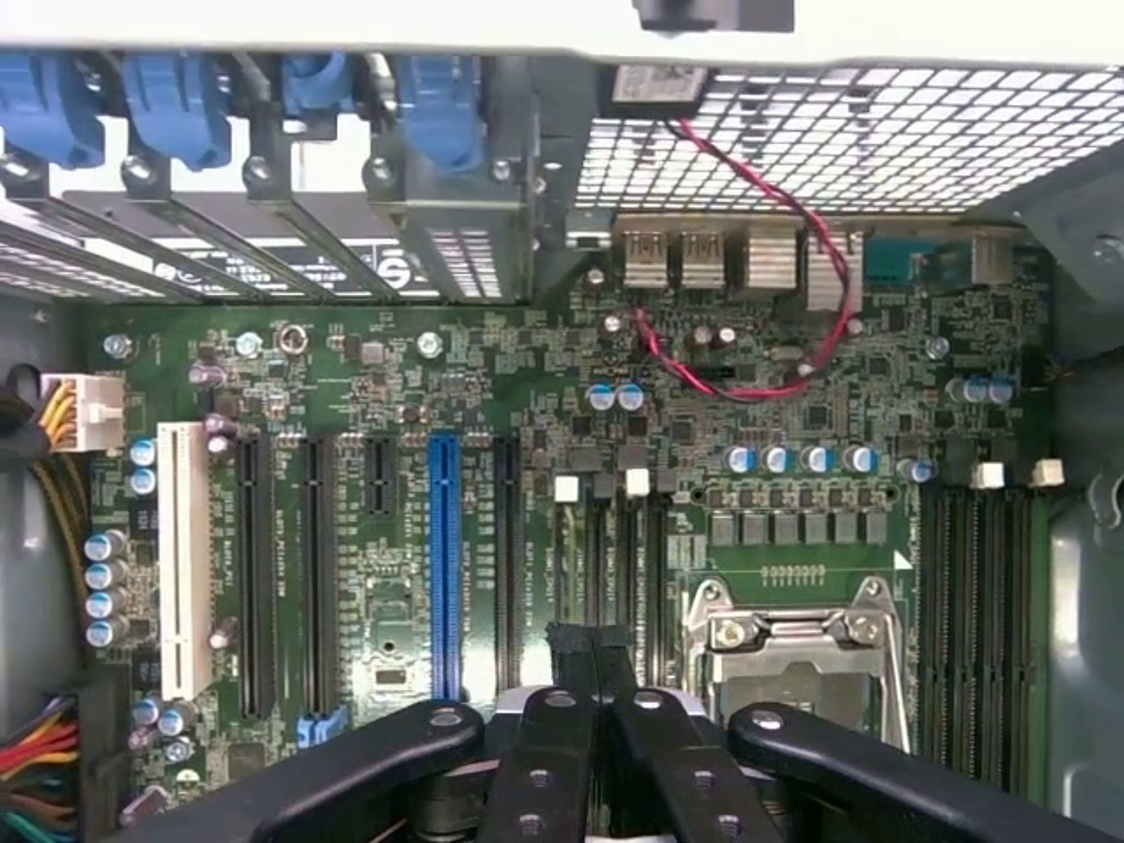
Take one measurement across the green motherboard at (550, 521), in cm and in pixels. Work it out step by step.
Actual span ≈ 28.1 cm
Edges: (210, 523), (1042, 520)
Span in the image = √((1042 - 210)² + (523 - 520)²) = 832 px
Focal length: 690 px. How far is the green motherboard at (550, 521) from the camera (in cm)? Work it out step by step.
Distance = focal length × actual span / span in the image = 690 × 28.1 / 832 = 23.3 cm
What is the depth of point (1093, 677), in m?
0.23
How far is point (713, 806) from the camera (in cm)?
7.8
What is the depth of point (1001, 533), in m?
0.23
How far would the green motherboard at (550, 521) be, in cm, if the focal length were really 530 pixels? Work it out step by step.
Distance = focal length × actual span / span in the image = 530 × 28.1 / 832 = 17.9 cm
